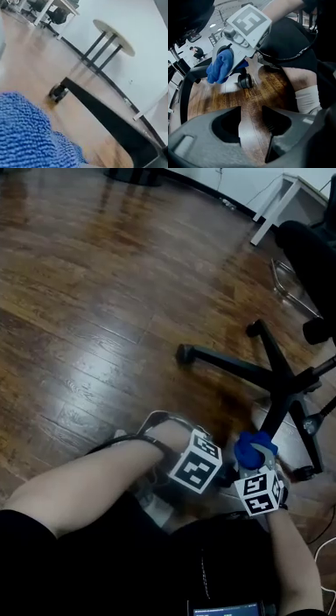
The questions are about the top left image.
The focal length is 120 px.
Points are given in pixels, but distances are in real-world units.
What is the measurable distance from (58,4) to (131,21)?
1.691m

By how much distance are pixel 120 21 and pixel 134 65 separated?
1124mm

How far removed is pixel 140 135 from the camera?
242 mm

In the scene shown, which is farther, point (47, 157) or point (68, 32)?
point (68, 32)

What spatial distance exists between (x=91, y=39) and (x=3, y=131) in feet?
10.161

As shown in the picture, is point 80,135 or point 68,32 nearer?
point 80,135

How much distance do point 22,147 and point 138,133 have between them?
0.256 m

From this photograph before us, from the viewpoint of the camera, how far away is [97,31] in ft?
9.570

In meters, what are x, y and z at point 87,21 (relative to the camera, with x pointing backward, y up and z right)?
(-3.012, 1.614, 0.137)

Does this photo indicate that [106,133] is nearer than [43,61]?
Yes

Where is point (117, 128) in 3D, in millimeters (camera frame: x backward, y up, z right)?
(-269, -101, 80)

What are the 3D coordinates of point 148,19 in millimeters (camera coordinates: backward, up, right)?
(-2629, 1482, 1535)

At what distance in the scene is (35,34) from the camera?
4.368ft

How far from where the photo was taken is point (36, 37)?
1.231m

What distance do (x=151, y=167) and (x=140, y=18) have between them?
10.680ft

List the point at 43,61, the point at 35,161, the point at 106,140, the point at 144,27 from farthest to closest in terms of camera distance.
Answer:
the point at 144,27
the point at 43,61
the point at 106,140
the point at 35,161

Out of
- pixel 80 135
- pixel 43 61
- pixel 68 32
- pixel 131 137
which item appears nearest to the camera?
pixel 131 137

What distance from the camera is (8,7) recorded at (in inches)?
64.13

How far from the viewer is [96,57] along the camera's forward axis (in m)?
2.322

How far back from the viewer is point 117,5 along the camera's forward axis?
2868 mm

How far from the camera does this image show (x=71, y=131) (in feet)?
1.116

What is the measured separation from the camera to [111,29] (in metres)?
2.065

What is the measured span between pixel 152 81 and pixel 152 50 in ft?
2.139
